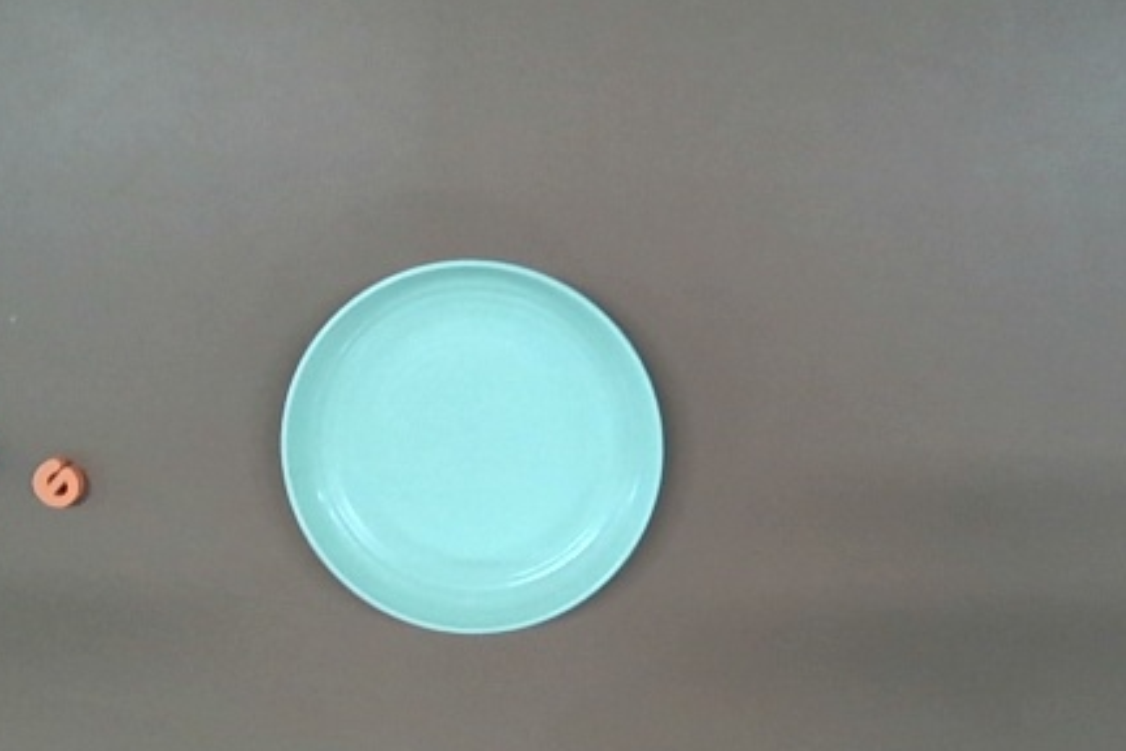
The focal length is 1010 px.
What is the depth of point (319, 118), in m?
0.52
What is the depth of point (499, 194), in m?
0.52
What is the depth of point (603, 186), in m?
0.52
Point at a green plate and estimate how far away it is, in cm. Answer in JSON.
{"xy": [473, 447], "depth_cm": 54.4}
